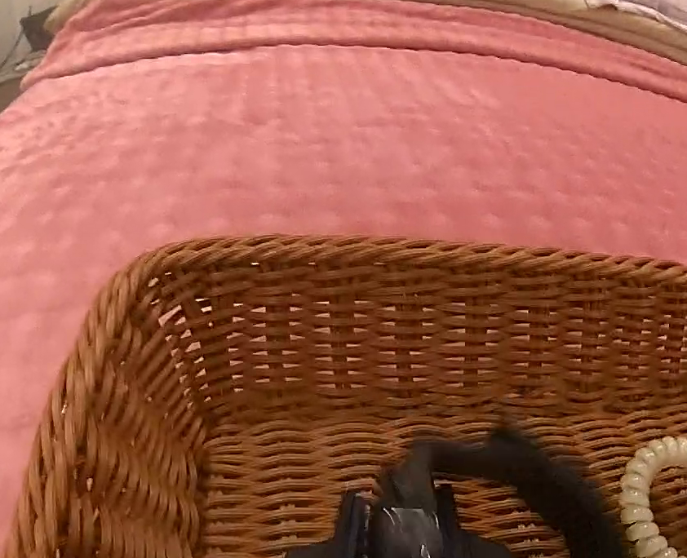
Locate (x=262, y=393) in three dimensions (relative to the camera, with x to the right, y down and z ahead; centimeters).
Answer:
(-3.0, 4.0, 17.6)

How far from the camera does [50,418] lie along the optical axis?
4.30 inches

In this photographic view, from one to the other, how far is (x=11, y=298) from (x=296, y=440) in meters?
0.191

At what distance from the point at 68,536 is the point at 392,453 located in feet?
0.365

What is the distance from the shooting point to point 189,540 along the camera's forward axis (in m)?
0.135

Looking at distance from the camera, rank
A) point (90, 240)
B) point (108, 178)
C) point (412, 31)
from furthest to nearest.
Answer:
point (412, 31) > point (108, 178) > point (90, 240)

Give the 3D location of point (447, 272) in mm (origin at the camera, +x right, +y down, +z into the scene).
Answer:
(35, -2, 166)

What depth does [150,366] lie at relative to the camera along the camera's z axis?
0.149 meters

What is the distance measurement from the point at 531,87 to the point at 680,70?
22.96 inches

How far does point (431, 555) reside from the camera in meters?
0.086

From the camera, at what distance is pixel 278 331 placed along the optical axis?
0.559ft

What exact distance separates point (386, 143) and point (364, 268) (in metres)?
0.243

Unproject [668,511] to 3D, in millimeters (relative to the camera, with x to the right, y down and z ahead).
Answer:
(119, 80, 141)

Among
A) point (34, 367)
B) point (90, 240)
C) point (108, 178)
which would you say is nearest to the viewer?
point (34, 367)

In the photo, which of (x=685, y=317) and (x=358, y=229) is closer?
(x=685, y=317)

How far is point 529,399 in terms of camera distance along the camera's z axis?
0.589ft

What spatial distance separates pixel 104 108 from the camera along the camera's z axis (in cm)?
46.9

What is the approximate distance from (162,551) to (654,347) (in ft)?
0.642

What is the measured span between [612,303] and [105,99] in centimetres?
53.8

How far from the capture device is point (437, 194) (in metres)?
0.322

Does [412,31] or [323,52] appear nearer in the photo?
[323,52]

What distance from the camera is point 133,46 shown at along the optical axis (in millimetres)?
661

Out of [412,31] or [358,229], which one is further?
[412,31]
